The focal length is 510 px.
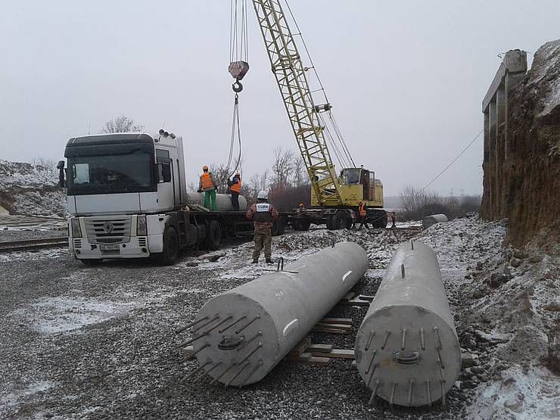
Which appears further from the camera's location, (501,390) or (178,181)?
(178,181)

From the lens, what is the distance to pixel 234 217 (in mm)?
15898

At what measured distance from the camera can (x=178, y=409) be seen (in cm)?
403

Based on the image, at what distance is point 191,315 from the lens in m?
6.90

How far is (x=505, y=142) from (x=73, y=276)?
9425 millimetres

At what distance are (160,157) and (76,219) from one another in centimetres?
234

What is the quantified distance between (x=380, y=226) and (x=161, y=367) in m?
20.5

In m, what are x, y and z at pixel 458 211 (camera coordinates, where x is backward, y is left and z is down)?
(-45.28, -15.97, 0.14)

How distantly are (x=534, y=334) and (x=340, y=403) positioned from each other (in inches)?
69.7

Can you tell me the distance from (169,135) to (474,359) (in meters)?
9.85

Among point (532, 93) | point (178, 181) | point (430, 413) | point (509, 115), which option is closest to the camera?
point (430, 413)

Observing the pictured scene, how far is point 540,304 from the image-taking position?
459 centimetres

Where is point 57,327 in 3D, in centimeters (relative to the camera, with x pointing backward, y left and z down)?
(-665, 293, 154)

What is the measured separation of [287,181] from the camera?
61.3m

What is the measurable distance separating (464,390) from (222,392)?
1981 mm

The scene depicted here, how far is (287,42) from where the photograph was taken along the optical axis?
20.8 meters

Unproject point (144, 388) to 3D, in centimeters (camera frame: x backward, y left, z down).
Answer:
(-448, 120, 159)

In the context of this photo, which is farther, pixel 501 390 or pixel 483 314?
pixel 483 314

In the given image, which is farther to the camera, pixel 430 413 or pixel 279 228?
pixel 279 228

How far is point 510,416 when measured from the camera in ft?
11.6

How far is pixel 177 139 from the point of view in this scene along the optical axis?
13078 millimetres

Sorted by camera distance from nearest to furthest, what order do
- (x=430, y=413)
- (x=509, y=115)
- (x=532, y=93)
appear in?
1. (x=430, y=413)
2. (x=532, y=93)
3. (x=509, y=115)

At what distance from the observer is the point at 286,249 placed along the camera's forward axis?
536 inches
